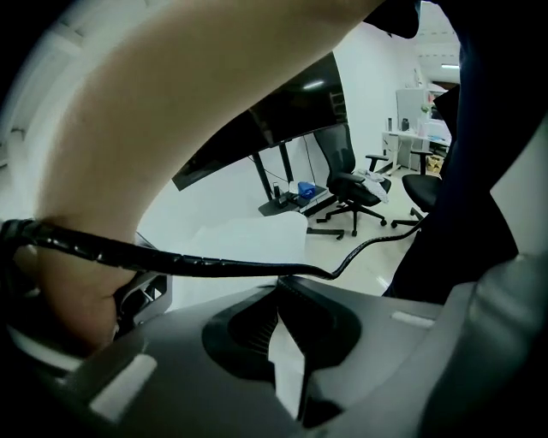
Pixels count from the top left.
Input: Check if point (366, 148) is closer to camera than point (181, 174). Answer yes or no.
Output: no
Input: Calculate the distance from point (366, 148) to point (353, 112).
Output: about 0.557 m
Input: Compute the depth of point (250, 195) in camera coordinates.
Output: about 1.190 m
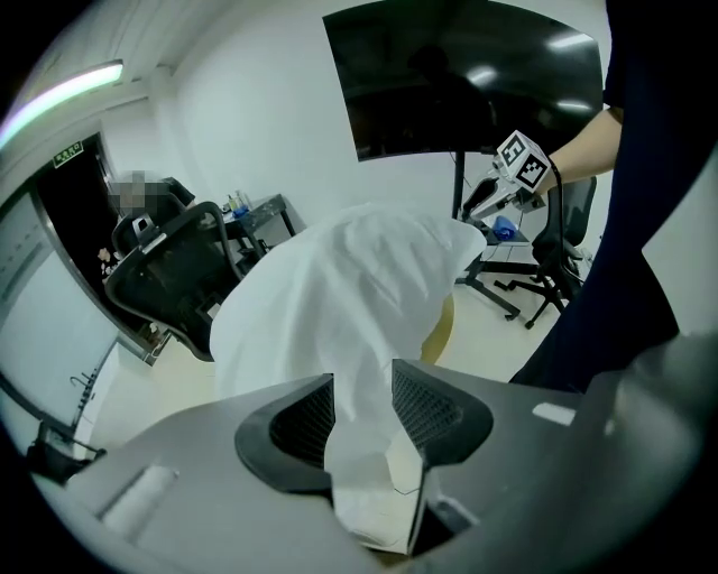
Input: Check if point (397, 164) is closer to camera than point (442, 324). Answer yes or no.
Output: no
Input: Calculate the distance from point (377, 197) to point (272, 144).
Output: about 0.953 m
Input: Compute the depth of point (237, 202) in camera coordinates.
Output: about 1.427 m
